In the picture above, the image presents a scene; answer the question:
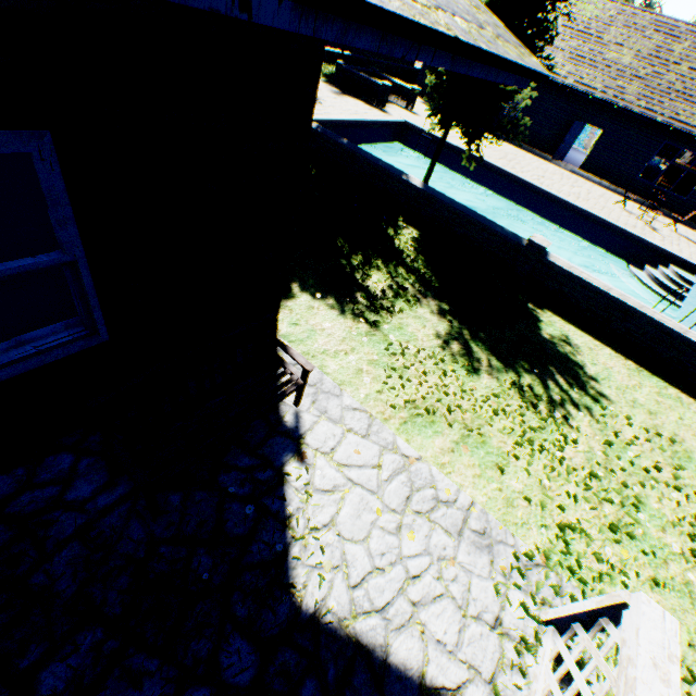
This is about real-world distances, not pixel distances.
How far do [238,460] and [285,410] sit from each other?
782 millimetres

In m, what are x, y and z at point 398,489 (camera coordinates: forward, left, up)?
(3.77, -0.55, -1.54)

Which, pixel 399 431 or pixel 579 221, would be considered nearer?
pixel 399 431

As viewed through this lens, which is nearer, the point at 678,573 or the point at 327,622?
the point at 327,622

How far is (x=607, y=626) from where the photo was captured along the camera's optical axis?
2650 mm

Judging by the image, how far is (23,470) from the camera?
2971 millimetres

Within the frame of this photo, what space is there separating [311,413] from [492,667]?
2783 millimetres

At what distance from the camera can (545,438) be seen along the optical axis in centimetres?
484

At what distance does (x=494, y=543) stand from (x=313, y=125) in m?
10.6

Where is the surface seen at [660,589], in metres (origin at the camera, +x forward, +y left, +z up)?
(3.79, -3.40, -2.63)

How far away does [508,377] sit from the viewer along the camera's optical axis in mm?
5625

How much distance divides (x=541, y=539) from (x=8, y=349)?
525cm

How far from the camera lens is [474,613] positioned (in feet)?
10.3

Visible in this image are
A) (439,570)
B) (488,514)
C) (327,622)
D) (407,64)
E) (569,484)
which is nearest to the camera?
(327,622)

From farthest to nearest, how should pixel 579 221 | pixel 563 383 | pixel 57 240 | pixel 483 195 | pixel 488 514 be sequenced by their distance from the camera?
1. pixel 483 195
2. pixel 579 221
3. pixel 563 383
4. pixel 57 240
5. pixel 488 514

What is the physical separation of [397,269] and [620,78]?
24.2 m

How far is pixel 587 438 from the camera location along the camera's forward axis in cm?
514

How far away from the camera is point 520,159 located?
19.2 meters

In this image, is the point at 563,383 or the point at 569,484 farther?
the point at 563,383

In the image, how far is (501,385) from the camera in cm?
542

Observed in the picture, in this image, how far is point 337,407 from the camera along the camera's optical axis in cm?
431

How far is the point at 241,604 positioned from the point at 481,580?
7.28 feet

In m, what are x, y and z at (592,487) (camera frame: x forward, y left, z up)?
(4.43, -3.10, -1.78)
